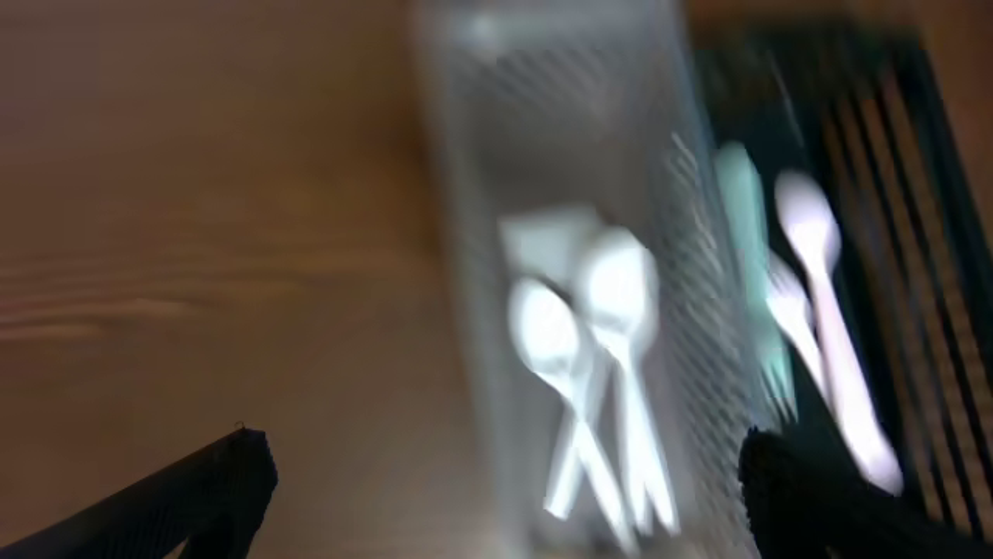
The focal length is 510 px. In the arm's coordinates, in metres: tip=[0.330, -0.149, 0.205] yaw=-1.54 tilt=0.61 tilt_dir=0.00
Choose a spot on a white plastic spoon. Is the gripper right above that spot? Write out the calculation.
White plastic spoon: at (809, 222)
Where the gripper would land: (490, 389)
Gap right in the image ≈ 0.197 m
Gap up in the image ≈ 0.104 m
Image right, in the arm's axes = (cos(yaw), sin(yaw)) = (cos(-1.54), sin(-1.54)) = (0.031, -1.000)
Image up, in the arm's axes = (-sin(yaw), cos(yaw)) = (1.000, 0.031)
Move = gap right · image right + gap up · image up = 0.197 · (0.031, -1.000) + 0.104 · (1.000, 0.031) = (0.110, -0.194) m
New position = tip + move = (0.330, -0.149) + (0.110, -0.194) = (0.440, -0.343) m
Distance to move = √(0.110² + (-0.194)²) = 0.223 m
Lined up (within 0.02 m)? 0.223 ≥ 0.02, so no
